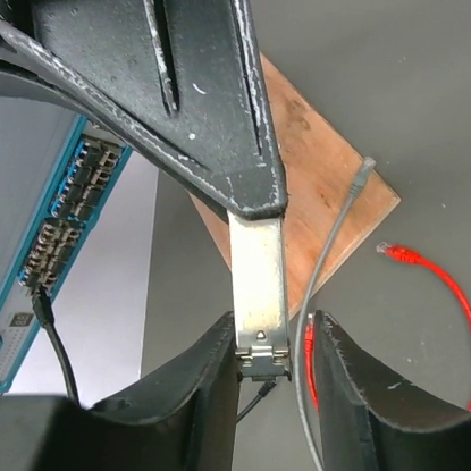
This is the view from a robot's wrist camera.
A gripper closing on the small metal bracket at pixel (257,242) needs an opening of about 0.5 inches.
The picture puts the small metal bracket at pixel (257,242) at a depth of 4.6 inches.
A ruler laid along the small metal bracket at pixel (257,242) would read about 1.7 inches.
